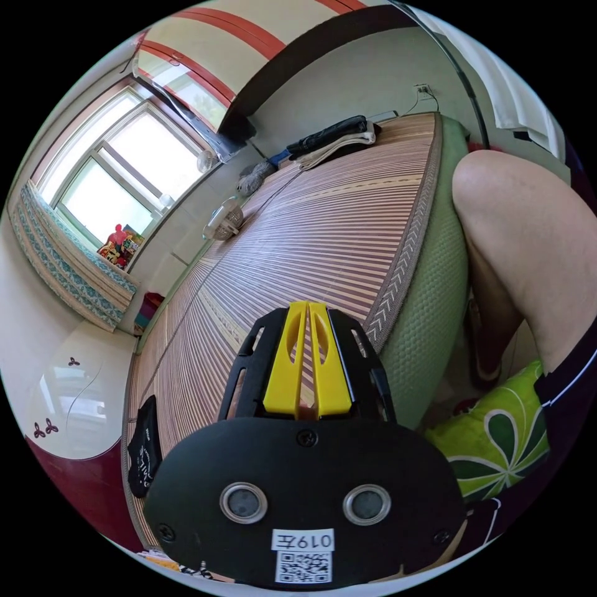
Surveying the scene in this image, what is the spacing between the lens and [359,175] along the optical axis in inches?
18.91

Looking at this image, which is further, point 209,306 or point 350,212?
point 209,306

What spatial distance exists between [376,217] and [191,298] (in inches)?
38.72

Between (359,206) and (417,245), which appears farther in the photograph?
(359,206)

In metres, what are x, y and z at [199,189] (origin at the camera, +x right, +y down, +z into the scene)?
(-1.255, -1.394, 1.671)

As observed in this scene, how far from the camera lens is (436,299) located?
0.218 meters

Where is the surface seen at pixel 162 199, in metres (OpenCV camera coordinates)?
(-1.729, -1.288, 1.537)

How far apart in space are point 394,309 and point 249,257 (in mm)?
556

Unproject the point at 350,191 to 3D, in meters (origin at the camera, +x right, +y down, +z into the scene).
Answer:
(0.149, -0.339, 0.458)

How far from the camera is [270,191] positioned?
1181mm

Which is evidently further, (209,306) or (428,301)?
(209,306)

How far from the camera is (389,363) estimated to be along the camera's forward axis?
210 millimetres

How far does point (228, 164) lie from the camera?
5.777 feet

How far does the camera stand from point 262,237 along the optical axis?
0.667 meters

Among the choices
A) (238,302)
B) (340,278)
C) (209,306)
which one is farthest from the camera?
(209,306)

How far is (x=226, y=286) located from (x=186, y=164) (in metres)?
2.533

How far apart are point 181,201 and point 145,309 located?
1.366 m

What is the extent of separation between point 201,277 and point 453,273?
3.814 feet

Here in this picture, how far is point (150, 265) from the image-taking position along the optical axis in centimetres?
155.9

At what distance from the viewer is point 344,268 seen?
1.053 feet

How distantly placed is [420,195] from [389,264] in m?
0.208

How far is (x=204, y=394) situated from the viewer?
36.2 cm

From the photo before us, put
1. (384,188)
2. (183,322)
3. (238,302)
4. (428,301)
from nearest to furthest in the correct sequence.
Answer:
(428,301), (384,188), (238,302), (183,322)
